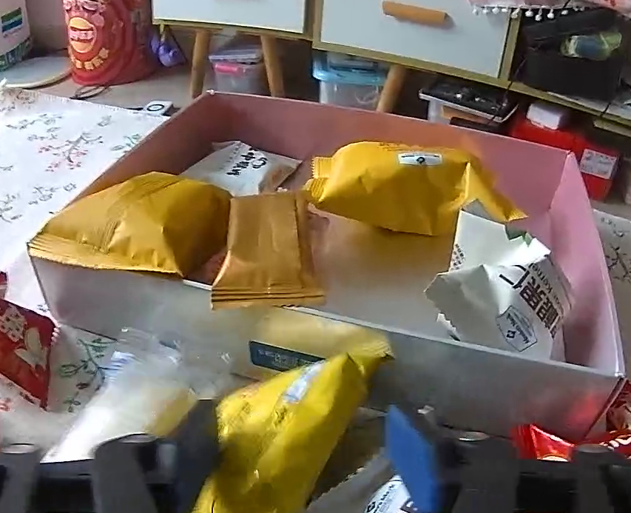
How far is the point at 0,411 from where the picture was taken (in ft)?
0.666

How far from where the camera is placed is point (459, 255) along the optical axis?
24.1cm

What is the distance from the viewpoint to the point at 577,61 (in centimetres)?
89.0

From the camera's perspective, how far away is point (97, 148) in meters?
0.392

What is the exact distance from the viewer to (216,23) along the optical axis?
3.620 ft

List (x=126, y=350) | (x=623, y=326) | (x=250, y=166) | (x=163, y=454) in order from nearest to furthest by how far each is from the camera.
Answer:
(x=163, y=454), (x=126, y=350), (x=623, y=326), (x=250, y=166)

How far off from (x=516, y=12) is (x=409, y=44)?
220 millimetres

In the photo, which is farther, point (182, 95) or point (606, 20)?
point (182, 95)

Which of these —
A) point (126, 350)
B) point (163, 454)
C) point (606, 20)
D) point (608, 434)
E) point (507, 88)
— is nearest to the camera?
point (163, 454)

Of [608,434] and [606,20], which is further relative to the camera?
[606,20]

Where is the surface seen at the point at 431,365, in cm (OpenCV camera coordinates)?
(4.2, 3.9, 19.2)

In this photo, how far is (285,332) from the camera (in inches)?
7.97

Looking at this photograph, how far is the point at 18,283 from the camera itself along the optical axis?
0.882ft

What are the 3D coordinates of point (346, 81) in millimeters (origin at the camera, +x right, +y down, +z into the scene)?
(66, -373, 1131)

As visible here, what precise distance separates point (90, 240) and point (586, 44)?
93.7 centimetres

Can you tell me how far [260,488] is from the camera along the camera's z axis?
0.442 ft

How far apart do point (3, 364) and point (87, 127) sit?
270mm

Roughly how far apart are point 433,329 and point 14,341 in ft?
0.624

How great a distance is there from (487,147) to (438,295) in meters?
0.177

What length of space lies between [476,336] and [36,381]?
0.597ft

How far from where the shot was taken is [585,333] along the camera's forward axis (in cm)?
22.0

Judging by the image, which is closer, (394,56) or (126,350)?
(126,350)

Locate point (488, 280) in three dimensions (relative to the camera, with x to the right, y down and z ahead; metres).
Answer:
(0.067, 0.009, 0.206)
